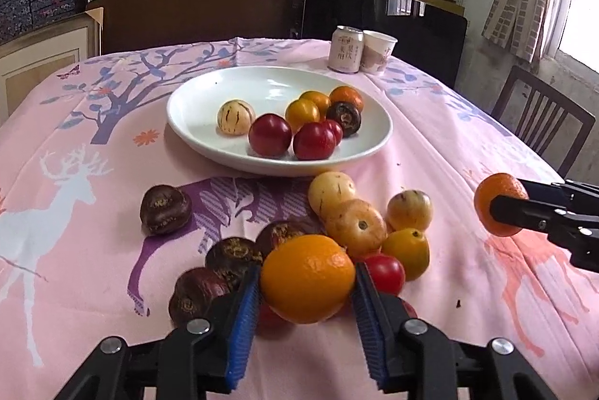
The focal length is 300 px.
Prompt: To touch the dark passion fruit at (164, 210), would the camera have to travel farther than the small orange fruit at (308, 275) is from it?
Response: Yes

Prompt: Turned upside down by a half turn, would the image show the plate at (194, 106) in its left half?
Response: No

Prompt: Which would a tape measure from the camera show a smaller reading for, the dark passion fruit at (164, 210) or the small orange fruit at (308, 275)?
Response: The small orange fruit

